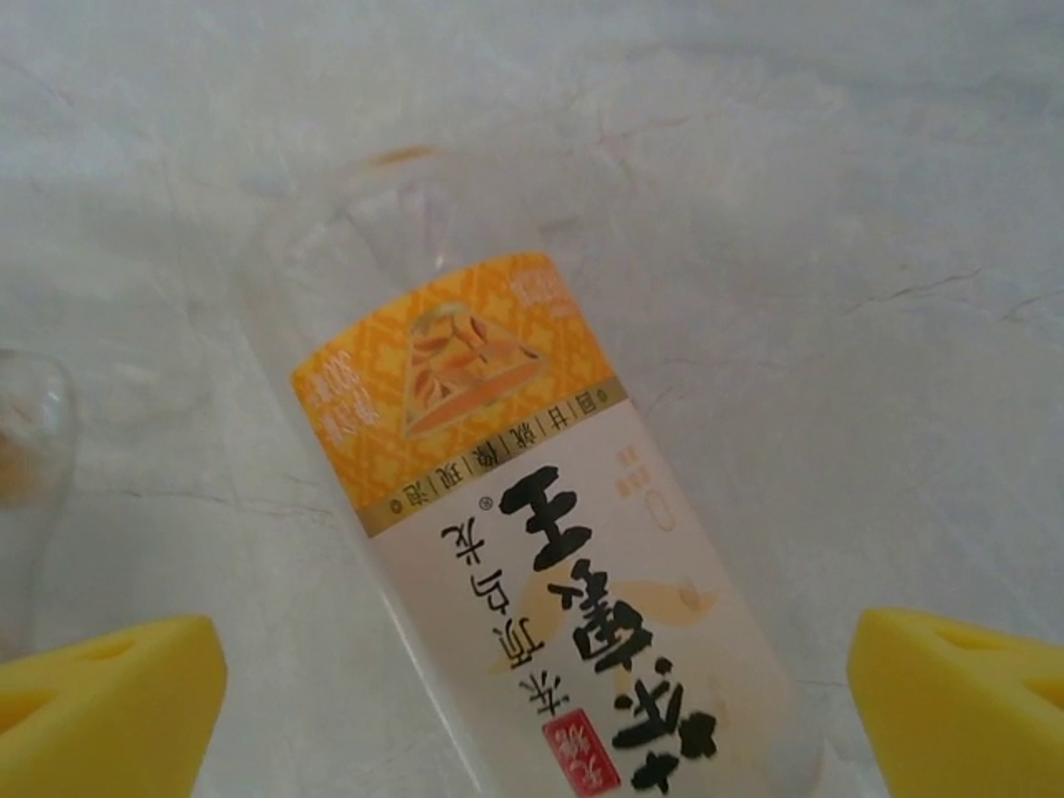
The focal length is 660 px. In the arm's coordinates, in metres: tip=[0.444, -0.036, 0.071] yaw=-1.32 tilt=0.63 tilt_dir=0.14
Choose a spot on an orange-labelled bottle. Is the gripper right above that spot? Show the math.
Orange-labelled bottle: pixel (532, 547)
Spot straight below the gripper: (534, 647)
Offset right in the picture ≈ -0.001 m
Offset up in the picture ≈ 0.014 m
Picture right, in the arm's axes = (cos(yaw), sin(yaw)) = (cos(-1.32), sin(-1.32)) = (0.248, -0.969)
Picture up, in the arm's axes = (-sin(yaw), cos(yaw)) = (0.969, 0.248)
Move = offset right × picture right + offset up × picture up = -0.001 × (0.248, -0.969) + 0.014 × (0.969, 0.248) = (0.013, 0.004) m
Goal = tip + move = (0.444, -0.036) + (0.013, 0.004) = (0.457, -0.032) m
Distance to move = √(0.013² + 0.004²) = 0.014 m
Lined up (within 0.02 m)? 0.014 < 0.02, so yes
